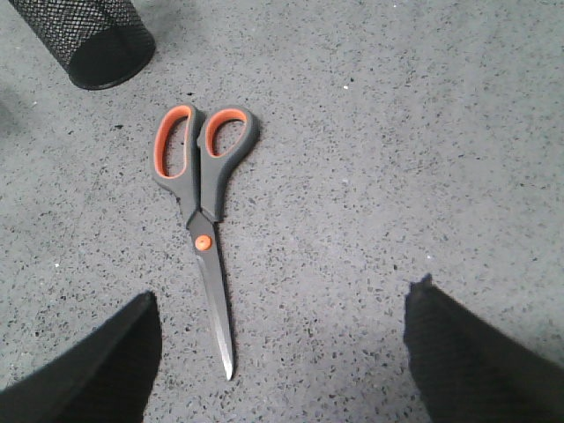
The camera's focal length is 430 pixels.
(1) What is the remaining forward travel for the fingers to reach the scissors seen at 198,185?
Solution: 178 millimetres
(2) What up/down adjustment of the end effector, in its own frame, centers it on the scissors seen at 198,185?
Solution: Down: 20 millimetres
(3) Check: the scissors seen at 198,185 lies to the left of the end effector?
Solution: Yes
